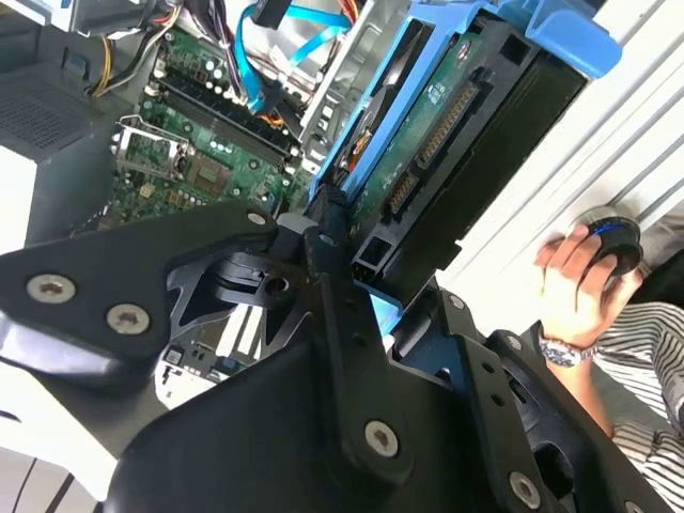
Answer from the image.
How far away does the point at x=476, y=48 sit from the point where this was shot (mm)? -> 99mm
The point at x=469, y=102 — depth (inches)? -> 3.9in
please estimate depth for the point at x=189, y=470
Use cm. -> 5.4cm
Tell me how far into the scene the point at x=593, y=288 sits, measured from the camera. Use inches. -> 16.7in
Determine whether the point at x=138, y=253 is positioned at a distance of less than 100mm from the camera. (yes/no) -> Yes
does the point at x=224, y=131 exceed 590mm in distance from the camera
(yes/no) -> No
